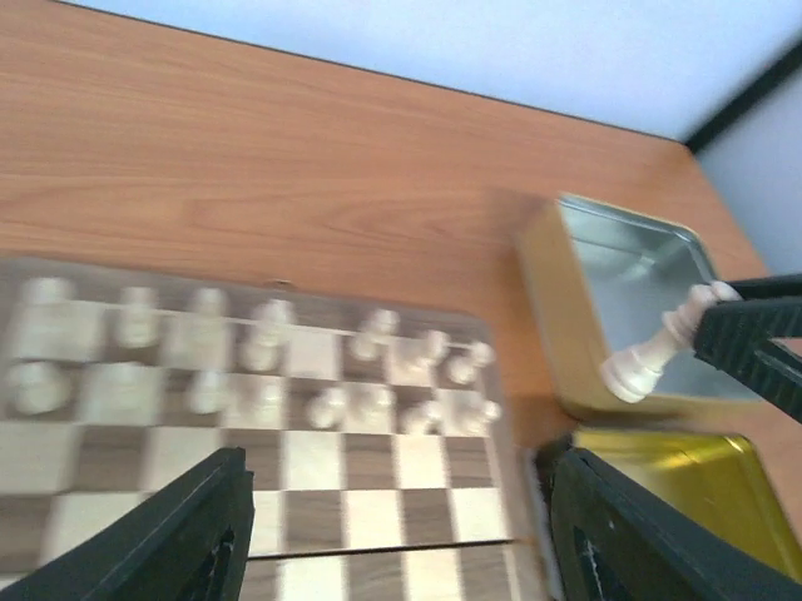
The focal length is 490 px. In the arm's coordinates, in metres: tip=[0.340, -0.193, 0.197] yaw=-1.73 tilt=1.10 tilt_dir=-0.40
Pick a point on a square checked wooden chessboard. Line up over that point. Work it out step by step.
Square checked wooden chessboard: pixel (355, 485)
Going straight down, the gripper lands at: (253, 568)
Error right in the picture ≈ 0.045 m
Error up in the picture ≈ 0.042 m
Picture right, in the arm's axes = (cos(yaw), sin(yaw)) = (cos(-1.73), sin(-1.73)) = (-0.159, -0.987)
Picture up, in the arm's axes = (-sin(yaw), cos(yaw)) = (0.987, -0.159)
Move = error right · picture right + error up · picture up = 0.045 · (-0.159, -0.987) + 0.042 · (0.987, -0.159) = (0.034, -0.051) m
Target = tip + move = (0.340, -0.193) + (0.034, -0.051) = (0.374, -0.244) m
Length of the move = √(0.034² + (-0.051)²) = 0.061 m
Lined up already (within 0.02 m)? 0.061 ≥ 0.02, so no
